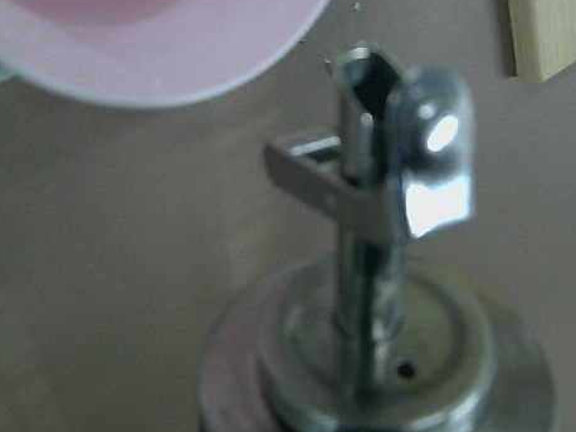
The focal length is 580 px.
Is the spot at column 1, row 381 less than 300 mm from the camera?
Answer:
yes
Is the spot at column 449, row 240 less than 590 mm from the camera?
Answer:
yes
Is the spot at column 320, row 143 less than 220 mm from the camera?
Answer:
yes
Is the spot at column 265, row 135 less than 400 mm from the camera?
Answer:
yes
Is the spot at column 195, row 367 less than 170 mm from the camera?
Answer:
no
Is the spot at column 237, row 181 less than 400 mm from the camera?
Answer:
yes
